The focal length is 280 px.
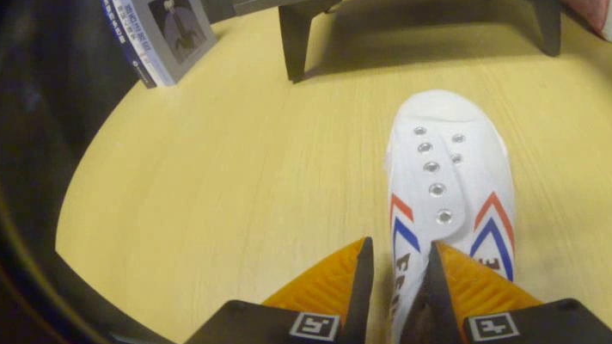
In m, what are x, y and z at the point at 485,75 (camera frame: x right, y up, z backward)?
(0.192, 0.122, -0.246)

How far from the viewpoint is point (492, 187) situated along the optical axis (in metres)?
0.137

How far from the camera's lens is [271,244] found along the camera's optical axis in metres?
0.226

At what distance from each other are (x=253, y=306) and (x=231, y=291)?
0.487ft

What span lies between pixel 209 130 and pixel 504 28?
1.456 feet

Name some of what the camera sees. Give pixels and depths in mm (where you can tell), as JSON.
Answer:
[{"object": "book", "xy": [161, 24]}, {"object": "wooden bench", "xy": [212, 175], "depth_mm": 295}]

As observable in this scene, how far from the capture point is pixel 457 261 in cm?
11.2

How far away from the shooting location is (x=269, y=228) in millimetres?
235

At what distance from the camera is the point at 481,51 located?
0.881 ft

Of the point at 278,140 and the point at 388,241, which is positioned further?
the point at 278,140

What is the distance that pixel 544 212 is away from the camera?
0.500ft

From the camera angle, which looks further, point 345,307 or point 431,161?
point 431,161

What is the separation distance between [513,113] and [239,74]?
0.374 metres

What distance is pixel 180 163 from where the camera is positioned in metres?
0.326

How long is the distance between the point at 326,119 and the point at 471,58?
19.5cm

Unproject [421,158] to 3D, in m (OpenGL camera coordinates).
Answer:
(0.069, 0.009, -0.160)

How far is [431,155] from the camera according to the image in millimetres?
158

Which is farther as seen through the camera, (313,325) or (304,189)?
(304,189)
